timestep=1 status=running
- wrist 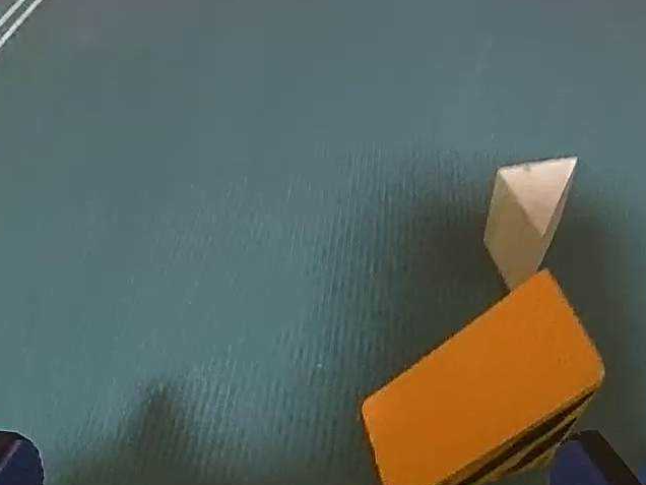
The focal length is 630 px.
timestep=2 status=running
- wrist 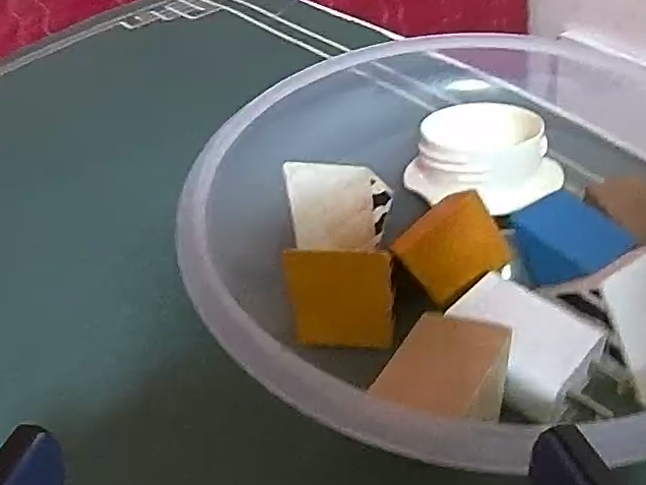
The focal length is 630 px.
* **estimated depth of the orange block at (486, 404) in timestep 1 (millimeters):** 126
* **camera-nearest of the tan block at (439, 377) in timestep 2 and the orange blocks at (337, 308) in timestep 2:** tan block
